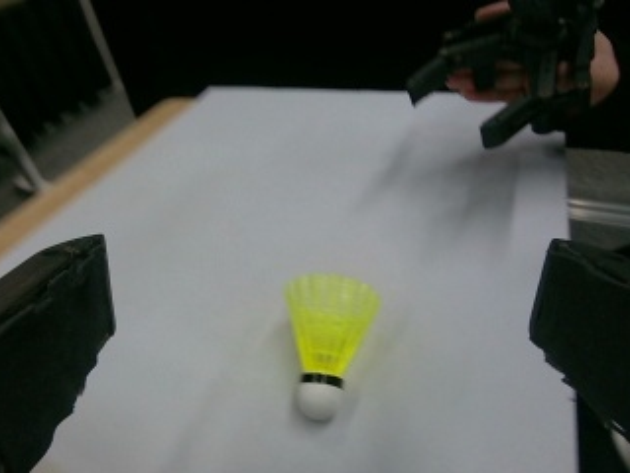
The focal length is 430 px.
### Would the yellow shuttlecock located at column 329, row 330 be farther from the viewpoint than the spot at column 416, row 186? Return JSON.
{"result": false}

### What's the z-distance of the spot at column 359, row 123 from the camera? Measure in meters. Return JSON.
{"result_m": 0.543}

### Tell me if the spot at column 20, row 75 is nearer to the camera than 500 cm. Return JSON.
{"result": true}

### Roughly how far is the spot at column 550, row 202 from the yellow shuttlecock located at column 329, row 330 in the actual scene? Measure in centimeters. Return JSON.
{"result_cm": 24.8}

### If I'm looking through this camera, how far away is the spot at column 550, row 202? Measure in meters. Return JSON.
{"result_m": 0.389}

